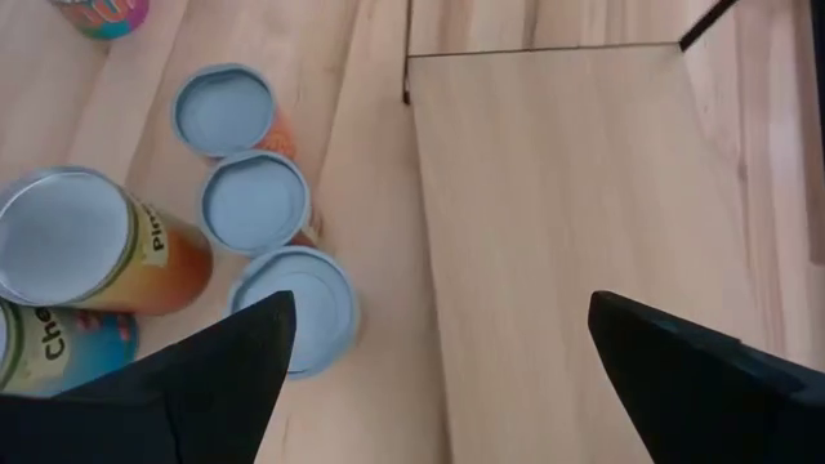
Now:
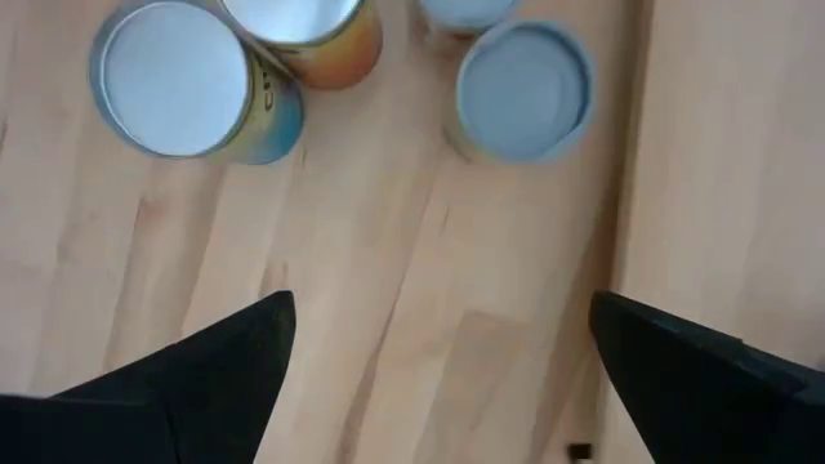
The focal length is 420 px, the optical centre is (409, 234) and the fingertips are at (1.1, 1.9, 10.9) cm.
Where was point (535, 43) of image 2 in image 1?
[303, 262]
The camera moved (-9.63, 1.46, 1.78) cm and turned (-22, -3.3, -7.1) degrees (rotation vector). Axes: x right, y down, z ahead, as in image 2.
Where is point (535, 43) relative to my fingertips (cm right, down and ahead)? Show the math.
Same point in image 1: (303, 262)
Lens distortion: small
Corrected for the turn = (303, 262) rotated by (22, 3.3, 7.1) degrees = (331, 84)
Parallax in x = 331 - 535 = -204 px
Pixels from centre = 331 - 409 = -78 px
Depth = (focal length * move right - pixels from centre * move ahead) / parallax = (420 * (-9.63) - (-78) * 1.78) / (-204) = (-4044.6 - (-138.84)) / (-204) = -3905.76 / (-204) = 19.1 cm
Right of the camera = (x - centre x) * depth / focal length = (535 - 409) * 19.1 / 420 = 5.7 cm
Down from the camera = (y - centre y) * depth / focal length = (43 - 234) * 19.1 / 420 = -8.7 cm
Offset = (right, down, depth) - fingertips = (5.7, -8.7, 19.1) - (1.1, 1.9, 10.9) = (4.6, -10.6, 8.2) cm
Between the fingers? no
